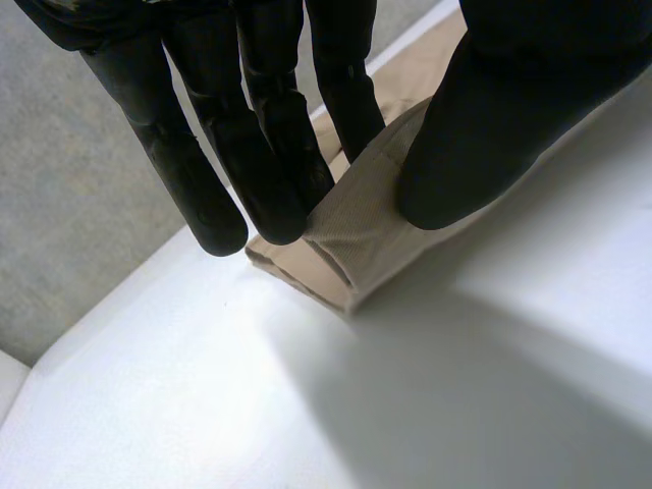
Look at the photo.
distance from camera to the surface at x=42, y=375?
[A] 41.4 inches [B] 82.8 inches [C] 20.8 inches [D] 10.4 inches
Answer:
C
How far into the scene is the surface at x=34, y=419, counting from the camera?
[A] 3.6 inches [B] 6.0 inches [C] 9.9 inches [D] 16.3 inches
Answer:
D
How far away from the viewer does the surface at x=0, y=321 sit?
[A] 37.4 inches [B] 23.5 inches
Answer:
B
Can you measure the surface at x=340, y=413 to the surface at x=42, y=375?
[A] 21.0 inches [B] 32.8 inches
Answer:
A
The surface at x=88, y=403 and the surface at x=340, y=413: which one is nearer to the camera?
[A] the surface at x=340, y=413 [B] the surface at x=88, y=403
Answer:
A
